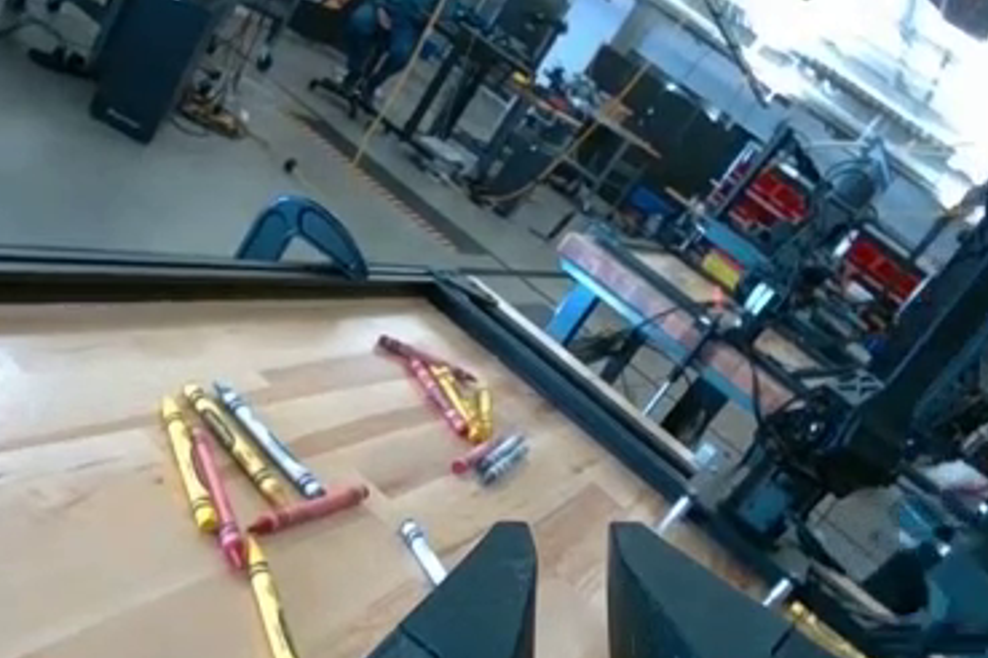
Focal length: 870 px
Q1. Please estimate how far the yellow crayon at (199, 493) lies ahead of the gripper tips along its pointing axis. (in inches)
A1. Roughly 10.0 in ahead of the tips.

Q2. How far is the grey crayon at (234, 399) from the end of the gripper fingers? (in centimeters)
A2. The grey crayon at (234, 399) is 38.6 cm away.

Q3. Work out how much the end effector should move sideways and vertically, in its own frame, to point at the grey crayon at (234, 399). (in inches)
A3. The in-plane displacement from the gripper axis to the grey crayon at (234, 399) amounts to 6.0 in to the left and 3.7 in down.

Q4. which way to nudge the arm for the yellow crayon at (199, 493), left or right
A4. Confirmed: left.

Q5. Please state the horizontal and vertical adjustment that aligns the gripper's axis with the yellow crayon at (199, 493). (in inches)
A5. You'd move 5.7 in to the left and 4.3 in down.

